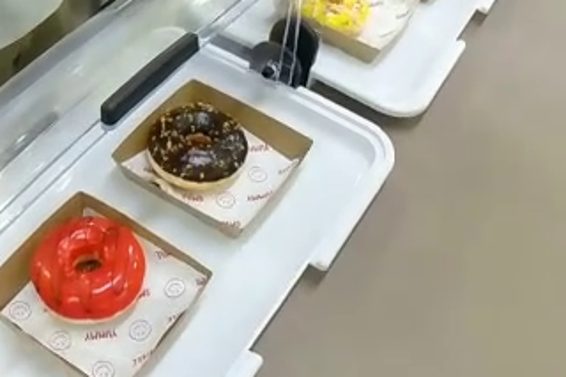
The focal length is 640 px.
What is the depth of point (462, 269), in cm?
58.5
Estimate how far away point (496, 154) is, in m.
0.672
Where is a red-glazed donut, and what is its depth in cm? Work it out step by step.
Location: (87, 266)
Endpoints: (39, 295), (140, 244)
Span in pixels = sqrt((140 - 39)^2 + (295 - 244)^2) = 113 px
Physical span: about 9.1 cm
Depth = focal length * physical span / span in pixels = 640 * 9.1 / 113 = 51.5 cm
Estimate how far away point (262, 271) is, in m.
0.545
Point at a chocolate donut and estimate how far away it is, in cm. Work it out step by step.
Location: (198, 147)
Endpoints: (154, 126), (239, 168)
Span in pixels = sqrt((239 - 154)^2 + (168 - 126)^2) = 95 px
Physical span: about 8.9 cm
Depth = focal length * physical span / span in pixels = 640 * 8.9 / 95 = 60.0 cm
